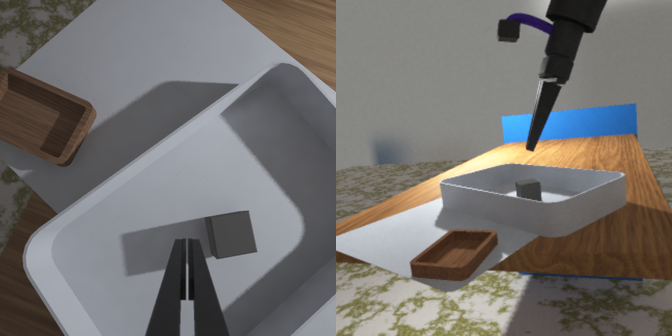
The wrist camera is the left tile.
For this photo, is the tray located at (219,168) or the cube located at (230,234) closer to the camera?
cube
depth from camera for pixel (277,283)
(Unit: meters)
0.239
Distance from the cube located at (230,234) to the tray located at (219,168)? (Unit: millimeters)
71
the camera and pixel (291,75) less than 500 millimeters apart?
yes
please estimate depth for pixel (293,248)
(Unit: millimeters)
244
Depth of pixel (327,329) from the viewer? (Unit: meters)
0.234
